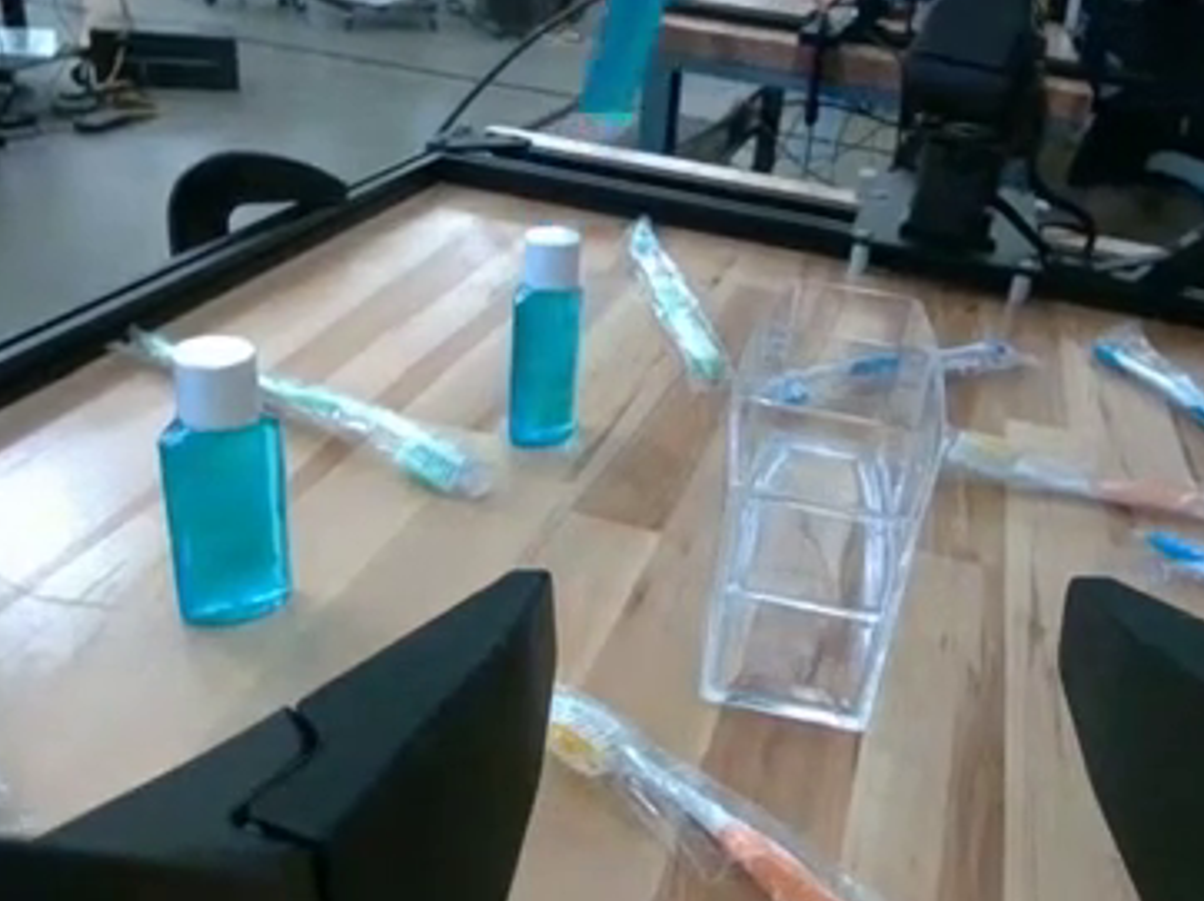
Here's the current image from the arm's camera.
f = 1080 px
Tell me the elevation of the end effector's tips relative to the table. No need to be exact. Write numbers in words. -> sixteen centimetres
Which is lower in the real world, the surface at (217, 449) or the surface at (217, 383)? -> the surface at (217, 449)
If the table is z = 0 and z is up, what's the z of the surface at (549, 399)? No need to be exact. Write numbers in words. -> two centimetres
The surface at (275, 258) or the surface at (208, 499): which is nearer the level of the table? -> the surface at (275, 258)
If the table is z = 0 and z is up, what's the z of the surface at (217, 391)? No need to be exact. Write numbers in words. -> eight centimetres
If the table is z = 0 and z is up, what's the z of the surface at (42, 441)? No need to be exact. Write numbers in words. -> zero centimetres
